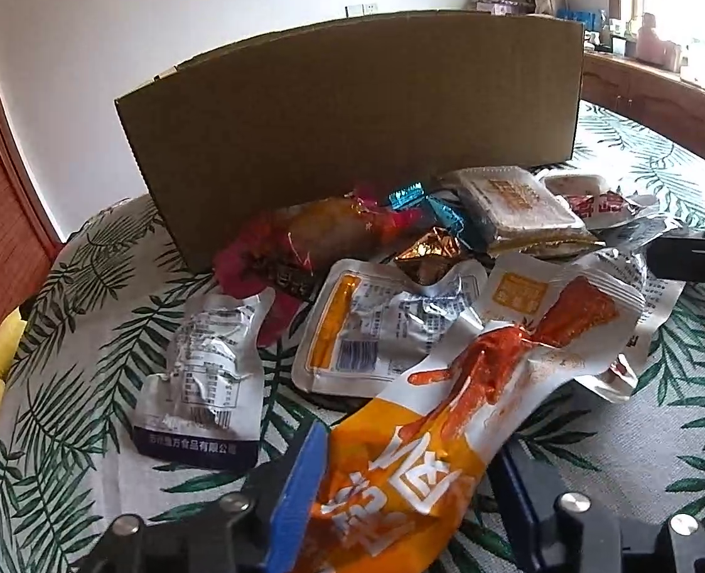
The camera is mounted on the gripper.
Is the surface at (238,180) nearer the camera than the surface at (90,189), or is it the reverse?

the surface at (238,180)

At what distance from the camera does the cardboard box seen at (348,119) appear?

approximately 8.0 in

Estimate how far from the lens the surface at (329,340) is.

approximately 6.2 in

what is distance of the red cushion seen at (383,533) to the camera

No red cushion in view, so I can't say.

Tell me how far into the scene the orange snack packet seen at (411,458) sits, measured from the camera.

approximately 3.7 in

